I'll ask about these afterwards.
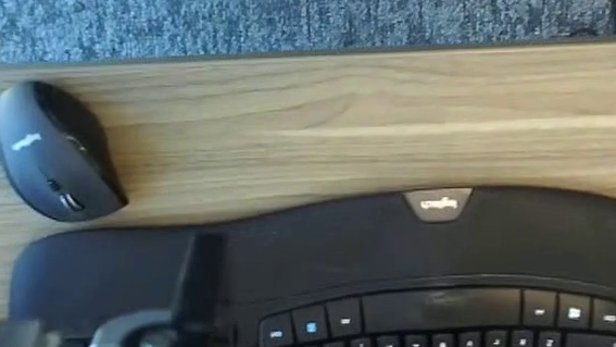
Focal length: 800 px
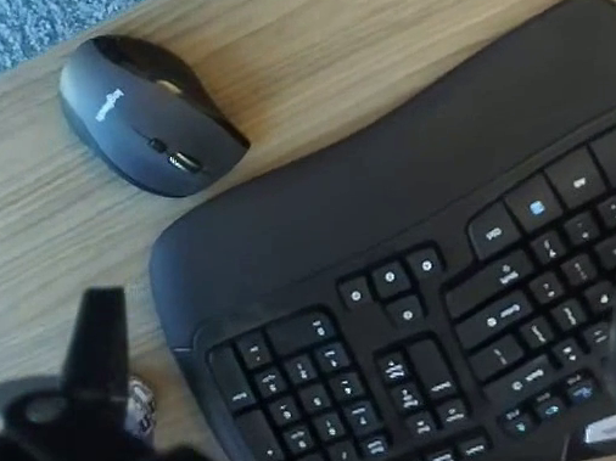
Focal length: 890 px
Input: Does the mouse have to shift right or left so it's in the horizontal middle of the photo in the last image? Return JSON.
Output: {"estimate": "right"}
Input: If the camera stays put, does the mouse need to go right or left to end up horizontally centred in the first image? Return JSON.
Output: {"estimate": "right"}
